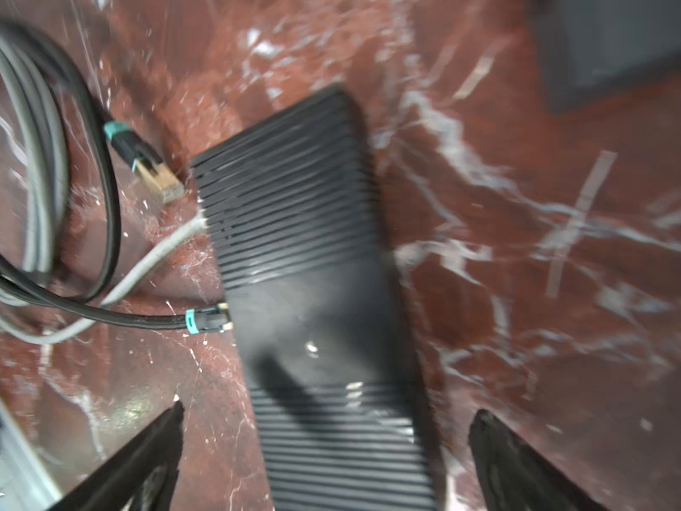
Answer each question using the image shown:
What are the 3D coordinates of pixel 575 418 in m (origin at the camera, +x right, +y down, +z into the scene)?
(0.078, 0.051, 0.100)

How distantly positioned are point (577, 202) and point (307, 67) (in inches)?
4.19

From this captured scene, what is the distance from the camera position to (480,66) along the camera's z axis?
0.323 feet

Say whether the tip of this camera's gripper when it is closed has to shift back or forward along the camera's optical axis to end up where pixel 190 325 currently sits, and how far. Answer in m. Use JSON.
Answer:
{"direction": "forward", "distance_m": 0.038}

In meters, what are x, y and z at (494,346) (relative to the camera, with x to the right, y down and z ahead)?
(0.054, 0.031, 0.106)

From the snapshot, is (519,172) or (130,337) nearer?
(519,172)

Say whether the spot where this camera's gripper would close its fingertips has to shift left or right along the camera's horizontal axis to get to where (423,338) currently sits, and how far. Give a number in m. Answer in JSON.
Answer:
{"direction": "right", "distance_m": 0.039}

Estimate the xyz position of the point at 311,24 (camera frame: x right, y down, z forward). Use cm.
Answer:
(-1.2, -8.7, 11.6)

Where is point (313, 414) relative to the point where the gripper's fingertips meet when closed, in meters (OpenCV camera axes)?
(-0.003, 0.003, 0.010)

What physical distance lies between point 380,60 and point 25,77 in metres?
0.233

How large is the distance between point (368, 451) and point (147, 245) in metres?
0.154

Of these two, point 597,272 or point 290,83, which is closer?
point 597,272

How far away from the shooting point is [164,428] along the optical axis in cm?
7.9

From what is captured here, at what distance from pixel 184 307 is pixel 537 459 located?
16.1 cm

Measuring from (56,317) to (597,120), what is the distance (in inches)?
12.66

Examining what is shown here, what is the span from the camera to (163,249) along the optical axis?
0.498 ft

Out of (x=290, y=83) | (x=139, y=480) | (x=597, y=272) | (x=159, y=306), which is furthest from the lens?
(x=159, y=306)

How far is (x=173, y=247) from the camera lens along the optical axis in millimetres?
152

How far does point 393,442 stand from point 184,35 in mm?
188

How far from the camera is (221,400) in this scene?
15.5cm

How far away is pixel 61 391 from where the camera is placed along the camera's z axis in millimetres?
213

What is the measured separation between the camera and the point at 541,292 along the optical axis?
0.327ft

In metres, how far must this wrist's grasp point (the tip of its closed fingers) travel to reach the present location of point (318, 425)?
0.012

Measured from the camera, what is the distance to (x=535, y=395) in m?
0.104

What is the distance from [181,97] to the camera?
0.464ft

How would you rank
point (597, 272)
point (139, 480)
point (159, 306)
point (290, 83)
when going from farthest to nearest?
1. point (159, 306)
2. point (290, 83)
3. point (597, 272)
4. point (139, 480)

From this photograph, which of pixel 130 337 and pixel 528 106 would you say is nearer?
pixel 528 106
